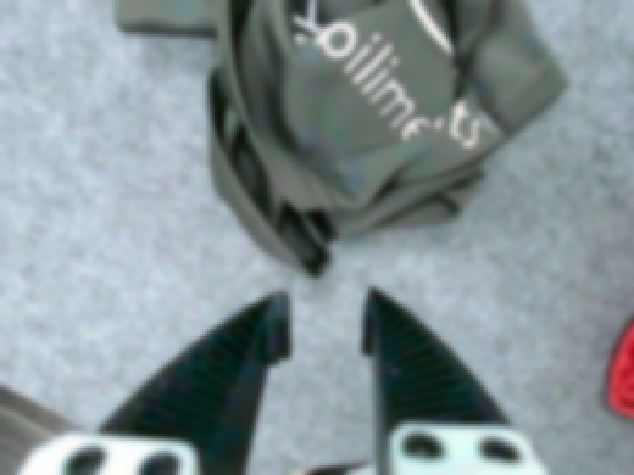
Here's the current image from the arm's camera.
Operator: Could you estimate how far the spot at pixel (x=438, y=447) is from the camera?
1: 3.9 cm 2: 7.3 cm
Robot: 2: 7.3 cm
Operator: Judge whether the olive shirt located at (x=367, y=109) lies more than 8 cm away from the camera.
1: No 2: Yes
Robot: 2: Yes
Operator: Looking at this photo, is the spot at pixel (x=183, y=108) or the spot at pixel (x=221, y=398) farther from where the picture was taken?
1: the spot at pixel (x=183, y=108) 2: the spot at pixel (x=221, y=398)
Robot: 1: the spot at pixel (x=183, y=108)
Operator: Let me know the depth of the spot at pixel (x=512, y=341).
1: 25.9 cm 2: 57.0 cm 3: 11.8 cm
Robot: 1: 25.9 cm
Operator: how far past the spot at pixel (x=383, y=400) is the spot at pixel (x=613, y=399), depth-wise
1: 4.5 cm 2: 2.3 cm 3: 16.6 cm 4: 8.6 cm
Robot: 3: 16.6 cm
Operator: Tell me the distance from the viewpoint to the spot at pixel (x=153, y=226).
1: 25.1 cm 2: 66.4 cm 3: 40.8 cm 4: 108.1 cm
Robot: 1: 25.1 cm
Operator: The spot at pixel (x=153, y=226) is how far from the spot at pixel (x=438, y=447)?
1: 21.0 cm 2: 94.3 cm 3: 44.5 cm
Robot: 1: 21.0 cm
